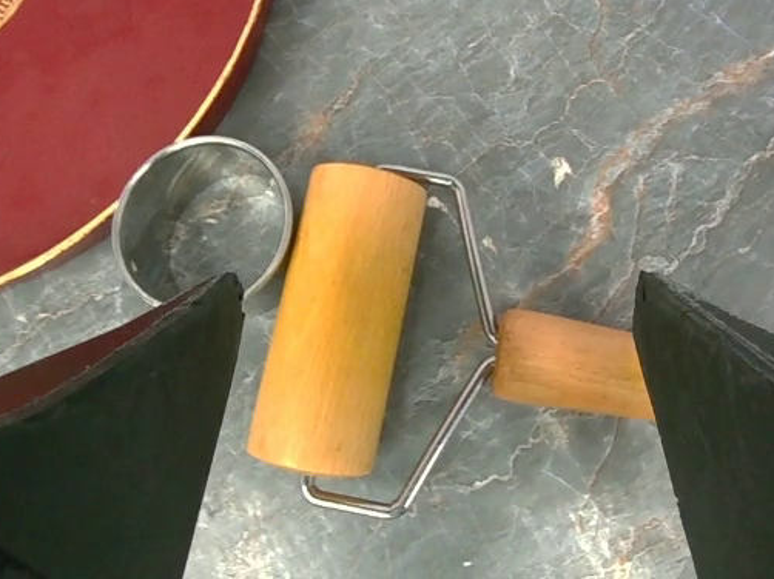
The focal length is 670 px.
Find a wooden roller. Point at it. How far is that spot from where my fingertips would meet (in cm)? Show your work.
Where the fingertips would meet: pixel (437, 288), depth ≈ 14.9 cm
Wooden roller: pixel (324, 385), depth ≈ 19.5 cm
Ahead = object depth - fingertip depth = 19.5 - 14.9 = 4.6 cm
Right of the fingertips ≈ -3.3 cm
Down from the fingertips ≈ 3.4 cm
Straight-line distance = sqrt(ahead^2 + right^2 + down^2) = sqrt(4.6^2 + (-3.3)^2 + 3.4^2) = 6.6 cm
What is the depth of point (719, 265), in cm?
23.4
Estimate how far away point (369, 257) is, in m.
0.21
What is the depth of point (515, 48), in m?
0.26
